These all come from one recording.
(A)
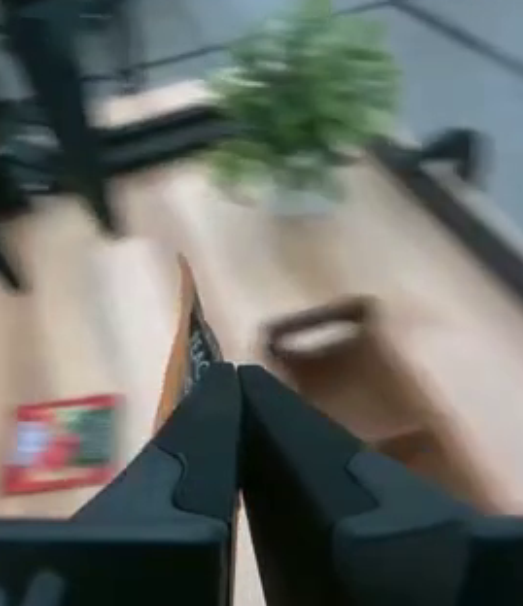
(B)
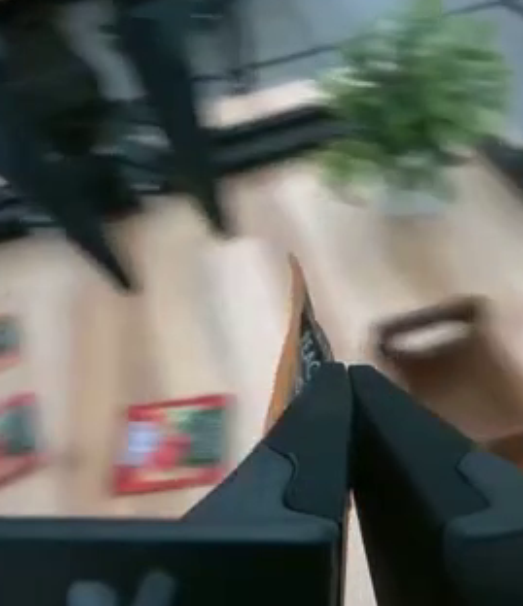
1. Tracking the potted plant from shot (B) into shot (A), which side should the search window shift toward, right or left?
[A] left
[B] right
[A]
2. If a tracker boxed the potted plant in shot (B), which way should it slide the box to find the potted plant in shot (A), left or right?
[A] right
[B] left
[B]
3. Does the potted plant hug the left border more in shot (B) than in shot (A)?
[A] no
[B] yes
[A]
